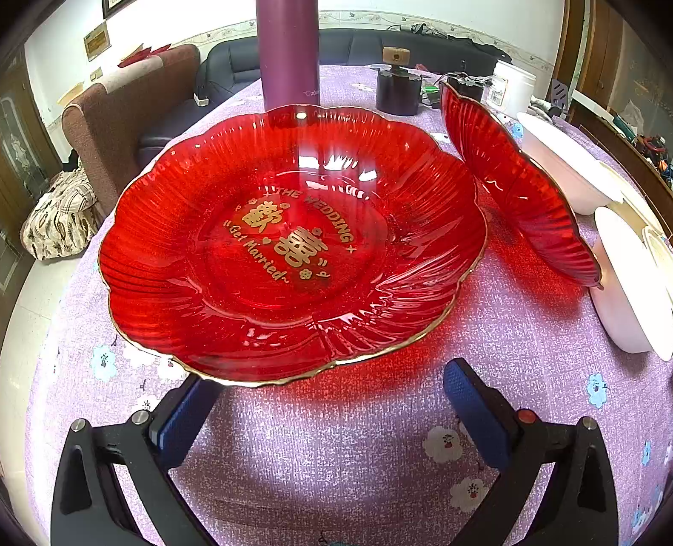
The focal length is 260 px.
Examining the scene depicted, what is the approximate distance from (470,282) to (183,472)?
181mm

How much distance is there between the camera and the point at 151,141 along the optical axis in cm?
85.2

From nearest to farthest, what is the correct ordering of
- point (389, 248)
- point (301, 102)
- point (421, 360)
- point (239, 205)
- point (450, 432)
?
1. point (450, 432)
2. point (421, 360)
3. point (389, 248)
4. point (239, 205)
5. point (301, 102)

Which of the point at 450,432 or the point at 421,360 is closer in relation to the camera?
the point at 450,432

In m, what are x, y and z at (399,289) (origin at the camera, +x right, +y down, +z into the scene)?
(0.031, 0.008, 0.125)

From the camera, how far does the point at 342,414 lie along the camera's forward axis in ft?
0.325

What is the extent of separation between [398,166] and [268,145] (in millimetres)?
98

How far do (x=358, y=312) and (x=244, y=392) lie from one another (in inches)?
2.55

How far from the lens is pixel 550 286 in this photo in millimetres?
137

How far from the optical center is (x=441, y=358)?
11.4cm

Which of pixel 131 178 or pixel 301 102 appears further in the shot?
pixel 131 178

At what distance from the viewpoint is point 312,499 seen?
0.076 m

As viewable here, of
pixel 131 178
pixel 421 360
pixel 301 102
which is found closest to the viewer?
pixel 421 360

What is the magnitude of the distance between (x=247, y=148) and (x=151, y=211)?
0.281 feet

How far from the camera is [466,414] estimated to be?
8.0 cm

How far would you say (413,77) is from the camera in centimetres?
25.2

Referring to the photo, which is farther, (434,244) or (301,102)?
(301,102)

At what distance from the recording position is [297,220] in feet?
0.537

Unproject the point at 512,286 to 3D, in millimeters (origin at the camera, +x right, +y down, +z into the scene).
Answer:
(111, 7, 137)

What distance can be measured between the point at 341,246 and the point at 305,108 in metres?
0.116

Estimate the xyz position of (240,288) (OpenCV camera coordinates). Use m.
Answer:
(-0.052, 0.008, 0.134)

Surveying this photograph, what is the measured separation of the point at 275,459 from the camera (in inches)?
3.39

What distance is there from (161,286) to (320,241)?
0.308 ft
